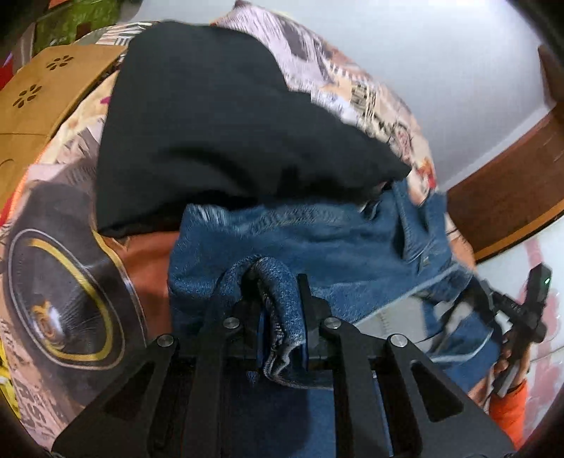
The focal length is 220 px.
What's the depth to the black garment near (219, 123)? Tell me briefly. Maybe 96 millimetres.
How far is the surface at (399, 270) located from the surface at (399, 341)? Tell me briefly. Around 153 millimetres.
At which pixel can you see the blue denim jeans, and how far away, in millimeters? (317, 243), 162 millimetres
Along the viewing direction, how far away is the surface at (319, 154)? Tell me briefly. Looks like 123 millimetres.
